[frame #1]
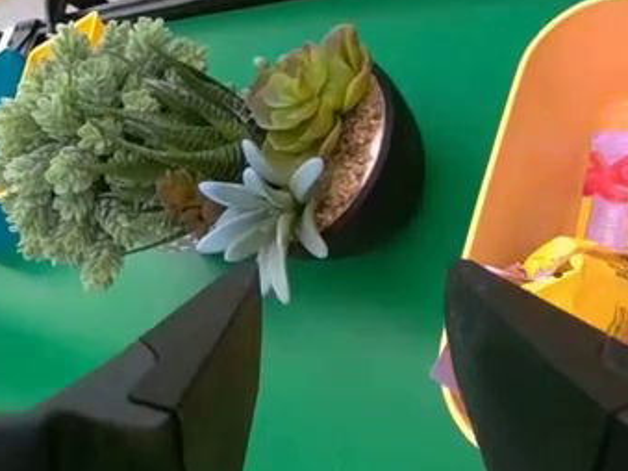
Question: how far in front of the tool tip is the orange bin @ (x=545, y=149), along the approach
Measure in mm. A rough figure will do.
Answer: 122 millimeters.

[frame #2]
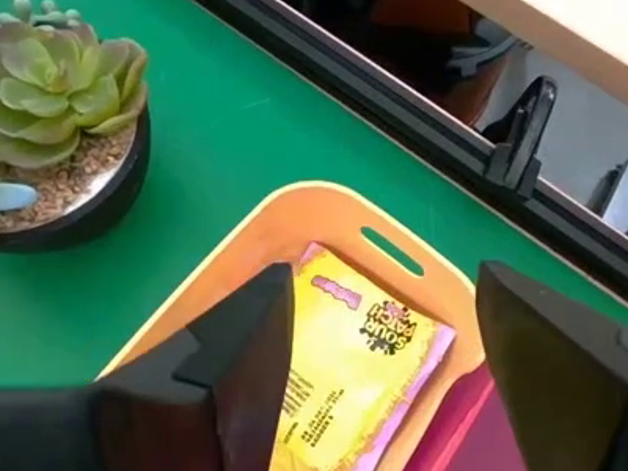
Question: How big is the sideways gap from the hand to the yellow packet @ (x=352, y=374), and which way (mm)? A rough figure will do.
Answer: 5 millimeters left.

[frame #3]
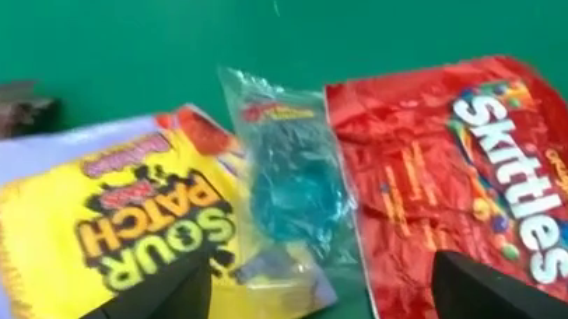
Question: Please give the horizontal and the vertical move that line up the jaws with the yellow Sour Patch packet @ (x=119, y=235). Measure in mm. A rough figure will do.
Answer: 51 millimeters left; 6 millimeters up.

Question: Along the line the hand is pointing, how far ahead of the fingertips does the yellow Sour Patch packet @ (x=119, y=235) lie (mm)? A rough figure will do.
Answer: 10 millimeters.

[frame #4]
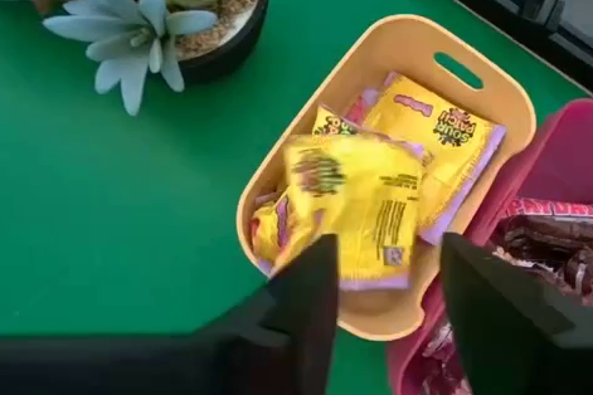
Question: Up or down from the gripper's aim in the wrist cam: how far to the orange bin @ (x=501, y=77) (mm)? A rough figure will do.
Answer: 35 millimeters up.

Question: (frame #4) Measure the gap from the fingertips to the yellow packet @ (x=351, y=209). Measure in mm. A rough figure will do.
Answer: 89 millimeters.

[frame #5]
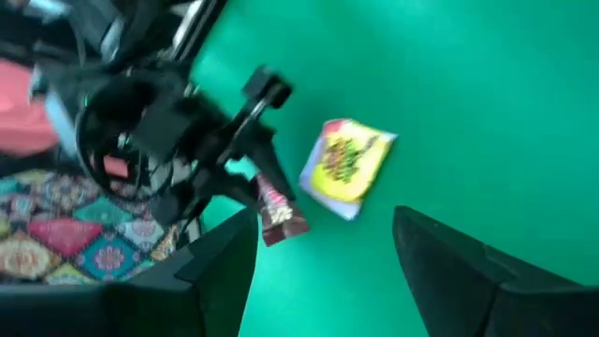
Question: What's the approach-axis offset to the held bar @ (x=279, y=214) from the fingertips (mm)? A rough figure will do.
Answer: 138 millimeters.

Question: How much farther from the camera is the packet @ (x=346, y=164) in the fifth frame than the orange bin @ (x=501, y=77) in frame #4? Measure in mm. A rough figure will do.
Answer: 53 millimeters.

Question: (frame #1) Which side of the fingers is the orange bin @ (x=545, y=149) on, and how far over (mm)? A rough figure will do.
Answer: 80 millimeters right.

